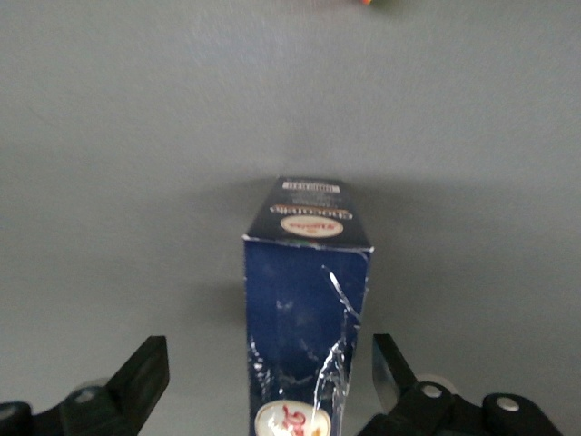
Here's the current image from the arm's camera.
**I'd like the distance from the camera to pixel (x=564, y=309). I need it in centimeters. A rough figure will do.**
22 centimeters.

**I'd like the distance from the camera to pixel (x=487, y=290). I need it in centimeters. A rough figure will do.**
22 centimeters.

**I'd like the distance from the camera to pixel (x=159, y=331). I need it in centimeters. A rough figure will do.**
24 centimeters.

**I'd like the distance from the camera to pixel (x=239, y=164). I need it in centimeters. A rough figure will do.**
20 centimeters.

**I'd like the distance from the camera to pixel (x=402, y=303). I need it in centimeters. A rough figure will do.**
23 centimeters.

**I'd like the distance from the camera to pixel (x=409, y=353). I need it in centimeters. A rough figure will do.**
24 centimeters.

